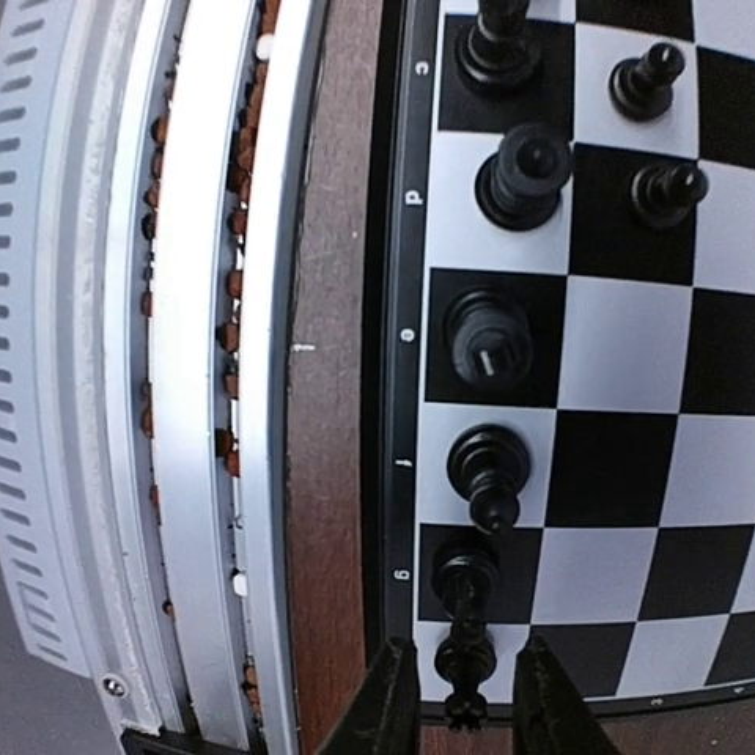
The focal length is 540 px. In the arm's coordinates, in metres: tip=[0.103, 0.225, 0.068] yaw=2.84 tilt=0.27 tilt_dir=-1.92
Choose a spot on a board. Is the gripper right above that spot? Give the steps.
Board: at (730, 412)
Spot straight below the gripper: (464, 570)
Offset right in the image ≈ 0.070 m
Offset up in the image ≈ 0.037 m
Image right, in the arm's axes = (cos(yaw), sin(yaw)) = (cos(2.84), sin(2.84)) = (-0.955, 0.297)
Image up, in the arm's axes = (-sin(yaw), cos(yaw)) = (-0.297, -0.955)
Move = offset right × image right + offset up × image up = 0.070 × (-0.955, 0.297) + 0.037 × (-0.297, -0.955) = (-0.078, -0.015) m
Target = tip + move = (0.103, 0.225) + (-0.078, -0.015) = (0.025, 0.210) m
Distance to move = √((-0.078)² + (-0.015)²) = 0.079 m
Lined up (within 0.02 m)? 0.079 ≥ 0.02, so no
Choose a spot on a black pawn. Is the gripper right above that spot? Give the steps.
Black pawn: at (644, 79)
Spot straight below the gripper: (464, 570)
Offset right in the image ≈ 0.042 m
Offset up in the image ≈ 0.116 m
Image right, in the arm's axes = (cos(yaw), sin(yaw)) = (cos(2.84), sin(2.84)) = (-0.955, 0.297)
Image up, in the arm's axes = (-sin(yaw), cos(yaw)) = (-0.297, -0.955)
Move = offset right × image right + offset up × image up = 0.042 × (-0.955, 0.297) + 0.116 × (-0.297, -0.955) = (-0.075, -0.098) m
Target = tip + move = (0.103, 0.225) + (-0.075, -0.098) = (0.028, 0.127) m
Distance to move = √((-0.075)² + (-0.098)²) = 0.123 m
Lined up (within 0.02 m)? 0.123 ≥ 0.02, so no
